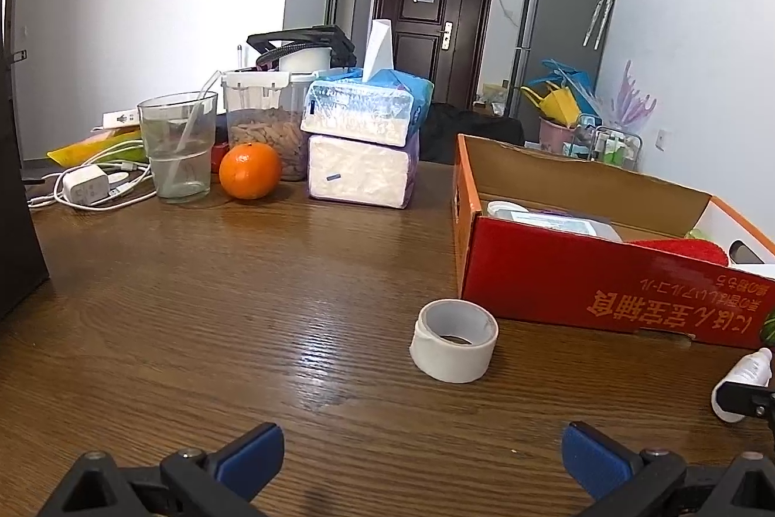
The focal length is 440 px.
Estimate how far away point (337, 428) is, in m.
0.201
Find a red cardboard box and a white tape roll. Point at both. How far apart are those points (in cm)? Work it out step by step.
Red cardboard box: pixel (525, 272), depth ~ 26.6 cm
White tape roll: pixel (467, 322), depth ~ 25.4 cm
Difference in the image plane ~ 4.9 cm
Depth difference = 26.6 - 25.4 = 1.2 cm
Straight-line distance = sqrt(difference in the image plane**2 + depth difference**2) = sqrt(4.9**2 + 1.2**2) = 5.0 cm
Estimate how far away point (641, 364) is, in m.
0.270
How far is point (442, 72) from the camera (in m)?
4.065
